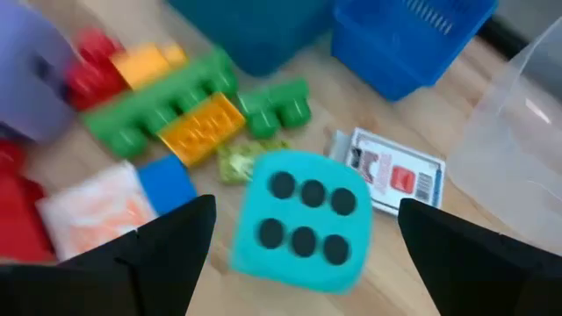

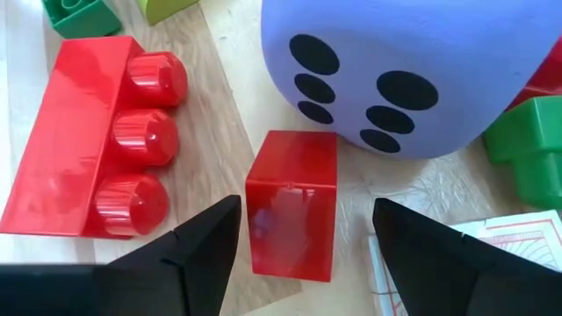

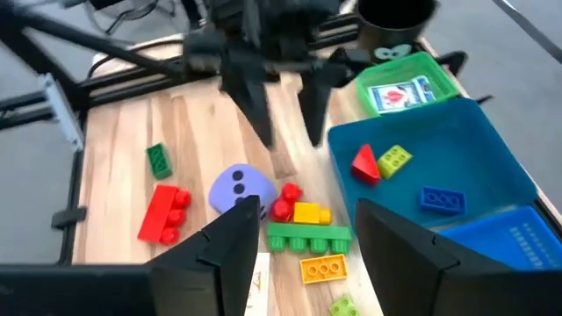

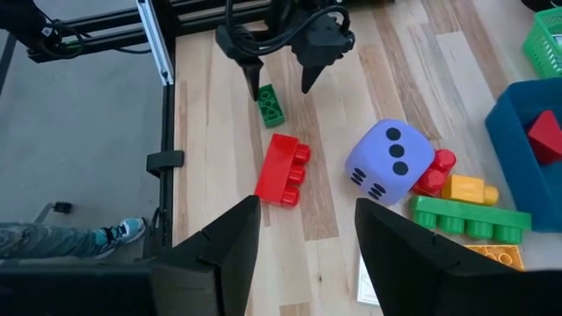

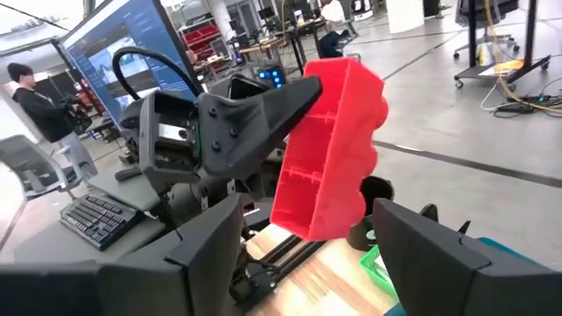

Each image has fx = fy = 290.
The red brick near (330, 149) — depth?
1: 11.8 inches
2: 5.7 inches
2

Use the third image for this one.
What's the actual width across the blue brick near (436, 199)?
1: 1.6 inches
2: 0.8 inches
1

